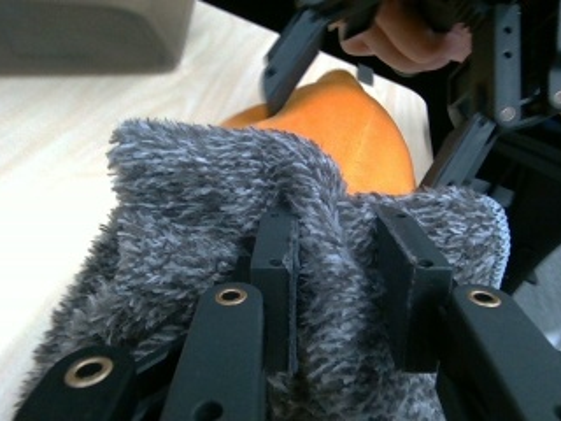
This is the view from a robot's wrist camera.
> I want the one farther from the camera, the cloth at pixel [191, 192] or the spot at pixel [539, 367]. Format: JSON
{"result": "cloth at pixel [191, 192]"}
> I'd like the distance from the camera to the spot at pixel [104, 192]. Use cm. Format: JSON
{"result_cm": 23.2}
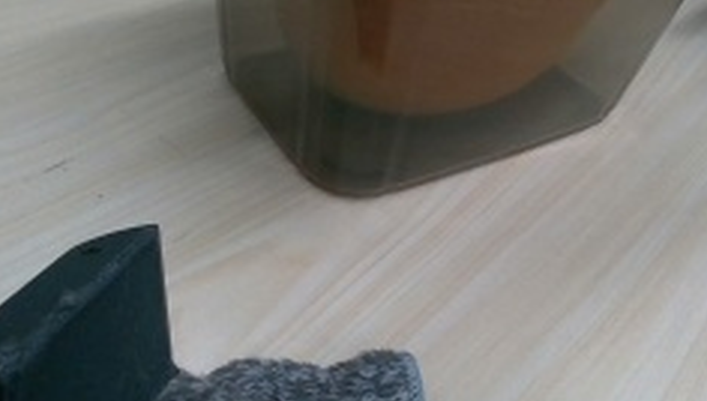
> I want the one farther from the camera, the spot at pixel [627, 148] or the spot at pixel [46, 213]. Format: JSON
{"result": "spot at pixel [627, 148]"}
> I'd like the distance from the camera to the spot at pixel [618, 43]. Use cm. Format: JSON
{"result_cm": 30.2}
